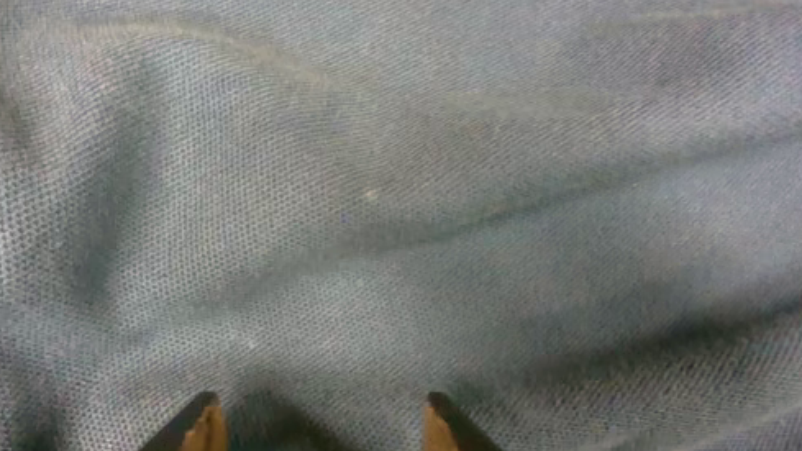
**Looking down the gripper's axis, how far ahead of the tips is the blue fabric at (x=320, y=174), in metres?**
about 0.047 metres

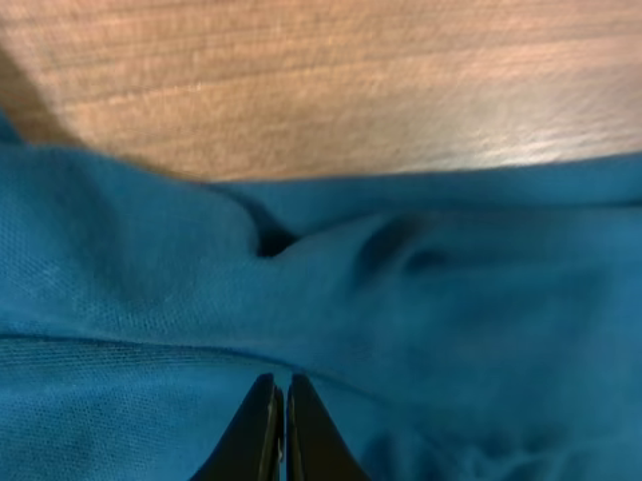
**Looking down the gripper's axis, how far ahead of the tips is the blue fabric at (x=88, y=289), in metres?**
about 0.034 metres

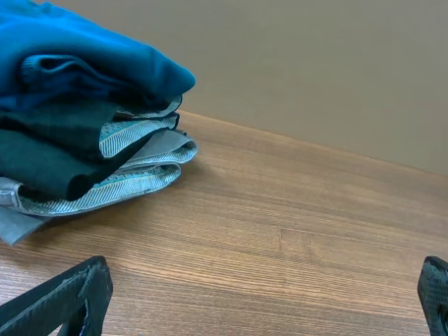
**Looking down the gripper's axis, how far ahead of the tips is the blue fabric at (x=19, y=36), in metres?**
about 0.178 metres

